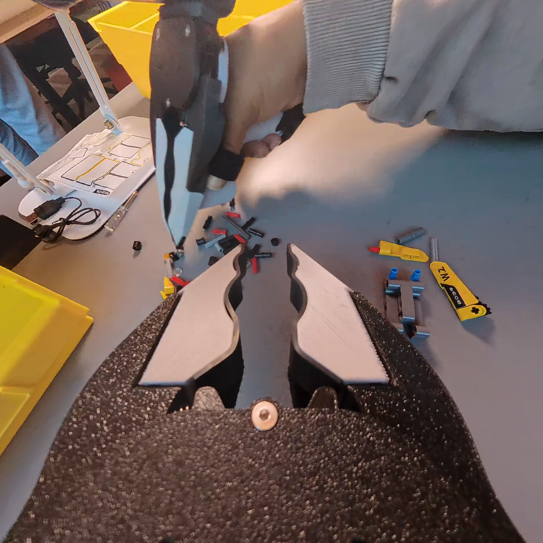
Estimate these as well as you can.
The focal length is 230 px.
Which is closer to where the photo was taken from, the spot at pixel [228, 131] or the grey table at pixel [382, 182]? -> The spot at pixel [228, 131], I think.
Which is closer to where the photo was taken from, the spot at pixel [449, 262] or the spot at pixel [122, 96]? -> The spot at pixel [449, 262], I think.
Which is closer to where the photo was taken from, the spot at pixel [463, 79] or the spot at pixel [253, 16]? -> The spot at pixel [463, 79], I think.
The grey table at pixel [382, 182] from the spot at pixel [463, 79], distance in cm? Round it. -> ~9 cm
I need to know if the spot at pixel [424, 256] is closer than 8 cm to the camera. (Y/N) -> N
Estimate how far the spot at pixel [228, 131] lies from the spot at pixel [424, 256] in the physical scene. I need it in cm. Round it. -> About 18 cm apart.
